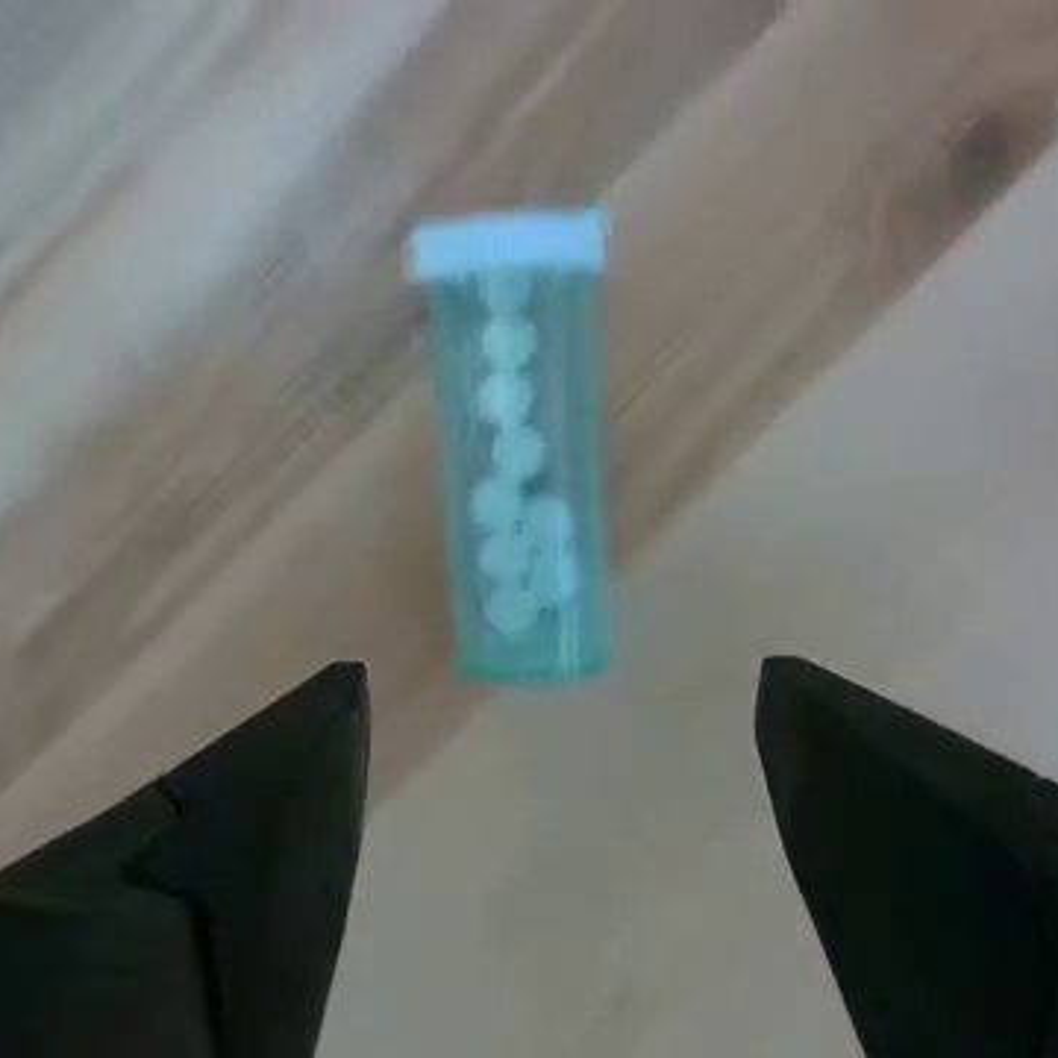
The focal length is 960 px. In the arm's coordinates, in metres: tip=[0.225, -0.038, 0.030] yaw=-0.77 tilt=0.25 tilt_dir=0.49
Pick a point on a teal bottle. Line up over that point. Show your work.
Teal bottle: pixel (521, 442)
Going straight down, the gripper lands at: (530, 645)
Gap right in the image ≈ -0.002 m
Gap up in the image ≈ 0.029 m
Image right, in the arm's axes = (cos(yaw), sin(yaw)) = (cos(-0.77), sin(-0.77)) = (0.718, -0.696)
Image up, in the arm's axes = (-sin(yaw), cos(yaw)) = (0.696, 0.718)
Move = gap right × image right + gap up × image up = -0.002 × (0.718, -0.696) + 0.029 × (0.696, 0.718) = (0.019, 0.022) m
New position = tip + move = (0.225, -0.038) + (0.019, 0.022) = (0.244, -0.016) m
Length of the move = √(0.019² + 0.022²) = 0.029 m
Lined up to begin with (within 0.02 m)? 0.029 ≥ 0.02, so no
